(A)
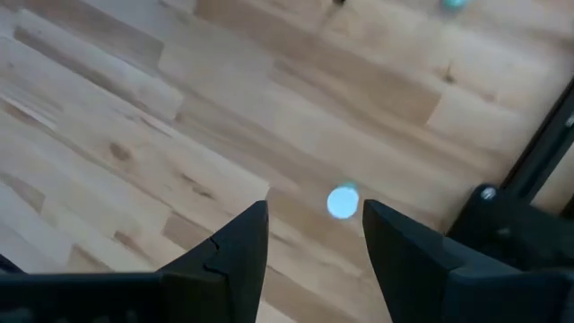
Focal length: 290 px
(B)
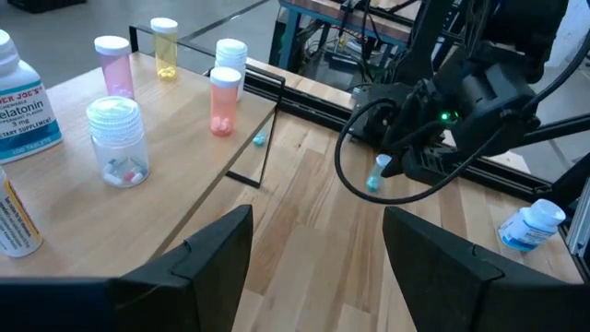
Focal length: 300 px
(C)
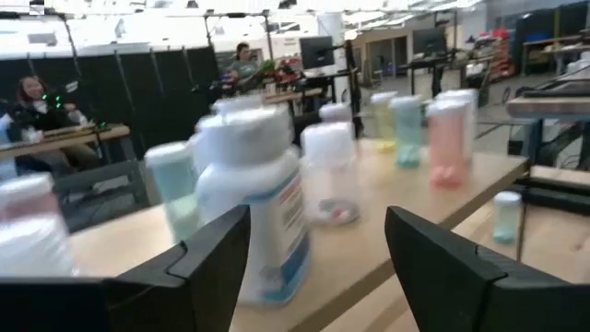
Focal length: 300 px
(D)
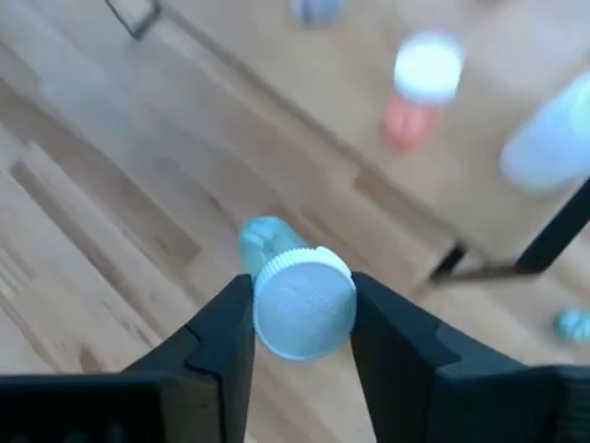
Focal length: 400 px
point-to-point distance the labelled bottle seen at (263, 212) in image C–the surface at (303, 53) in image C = 396.0 centimetres.
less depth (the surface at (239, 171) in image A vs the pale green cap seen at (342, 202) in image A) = The pale green cap seen at (342, 202) in image A.
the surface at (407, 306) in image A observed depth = 7.5 centimetres.
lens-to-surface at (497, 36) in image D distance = 23.2 centimetres.
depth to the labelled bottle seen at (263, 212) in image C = 11.7 centimetres.
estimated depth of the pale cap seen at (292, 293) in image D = 9.3 centimetres.
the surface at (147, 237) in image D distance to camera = 38.3 centimetres.
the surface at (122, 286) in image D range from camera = 37.6 centimetres.
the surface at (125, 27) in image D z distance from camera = 43.1 centimetres.
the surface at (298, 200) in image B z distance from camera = 45.8 centimetres.
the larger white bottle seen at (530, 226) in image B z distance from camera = 44.5 centimetres.
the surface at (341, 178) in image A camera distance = 31.5 centimetres.
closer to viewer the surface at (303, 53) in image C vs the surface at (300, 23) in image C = The surface at (303, 53) in image C.
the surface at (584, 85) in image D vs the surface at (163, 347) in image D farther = The surface at (584, 85) in image D.
